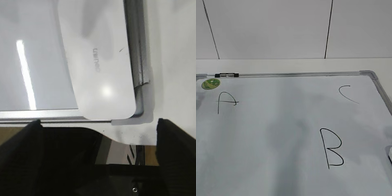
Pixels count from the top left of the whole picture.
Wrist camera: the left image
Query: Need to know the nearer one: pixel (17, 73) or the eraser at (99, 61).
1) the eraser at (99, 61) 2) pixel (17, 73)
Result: 1
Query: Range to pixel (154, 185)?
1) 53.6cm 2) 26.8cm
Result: 2
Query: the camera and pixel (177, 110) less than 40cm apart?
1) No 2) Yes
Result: 2
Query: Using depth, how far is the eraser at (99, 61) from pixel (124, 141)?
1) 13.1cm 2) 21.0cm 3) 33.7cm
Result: 1
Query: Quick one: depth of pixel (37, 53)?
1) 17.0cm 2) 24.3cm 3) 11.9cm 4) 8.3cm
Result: 2
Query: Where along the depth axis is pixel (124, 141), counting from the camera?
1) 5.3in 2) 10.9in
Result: 2
